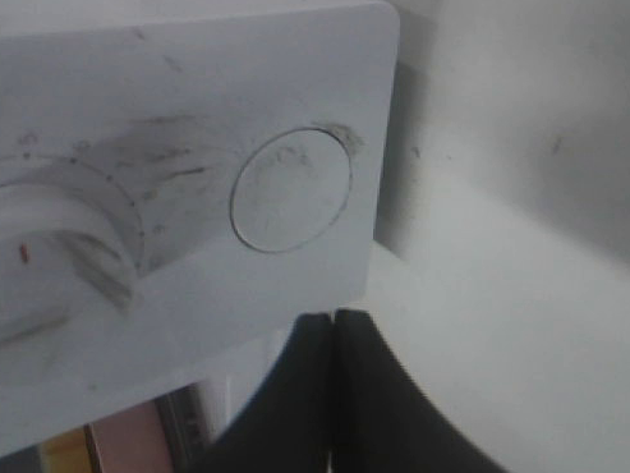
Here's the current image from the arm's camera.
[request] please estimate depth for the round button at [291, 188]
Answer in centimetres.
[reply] 15.8 centimetres
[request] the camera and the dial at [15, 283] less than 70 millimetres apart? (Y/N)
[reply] N
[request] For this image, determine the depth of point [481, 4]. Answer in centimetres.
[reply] 14.9 centimetres
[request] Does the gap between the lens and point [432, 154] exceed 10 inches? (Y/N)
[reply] N
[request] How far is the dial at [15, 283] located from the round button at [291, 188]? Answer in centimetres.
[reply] 6.7 centimetres
